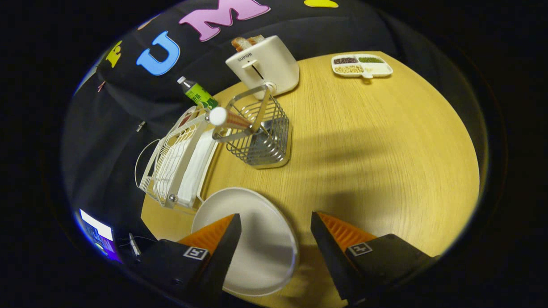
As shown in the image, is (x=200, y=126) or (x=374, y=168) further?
(x=200, y=126)

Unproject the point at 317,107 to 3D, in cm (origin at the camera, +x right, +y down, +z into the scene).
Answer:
(8.4, -10.4, 26.2)

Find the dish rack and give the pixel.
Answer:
(173, 167)

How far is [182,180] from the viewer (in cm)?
33.7

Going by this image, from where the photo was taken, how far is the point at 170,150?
53.3cm

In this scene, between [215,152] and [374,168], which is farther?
[215,152]

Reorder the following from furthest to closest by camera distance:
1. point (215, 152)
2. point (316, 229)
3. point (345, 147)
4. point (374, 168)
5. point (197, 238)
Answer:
point (215, 152), point (345, 147), point (374, 168), point (316, 229), point (197, 238)

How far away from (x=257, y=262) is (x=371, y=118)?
299mm

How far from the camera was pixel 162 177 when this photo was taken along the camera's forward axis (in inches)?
17.40

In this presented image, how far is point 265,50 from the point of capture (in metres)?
0.223

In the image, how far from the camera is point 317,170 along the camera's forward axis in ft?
0.621

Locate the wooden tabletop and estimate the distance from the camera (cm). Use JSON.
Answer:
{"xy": [378, 162], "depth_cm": 15.1}

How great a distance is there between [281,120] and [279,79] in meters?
0.141

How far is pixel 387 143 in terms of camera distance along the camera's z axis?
0.514 feet

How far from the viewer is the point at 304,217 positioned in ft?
0.529

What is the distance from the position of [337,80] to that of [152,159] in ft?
2.338

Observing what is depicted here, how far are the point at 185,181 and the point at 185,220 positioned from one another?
0.378ft

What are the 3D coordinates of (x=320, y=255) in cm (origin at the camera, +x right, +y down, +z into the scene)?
(5.3, 13.2, 12.2)

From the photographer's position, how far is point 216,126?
0.318ft
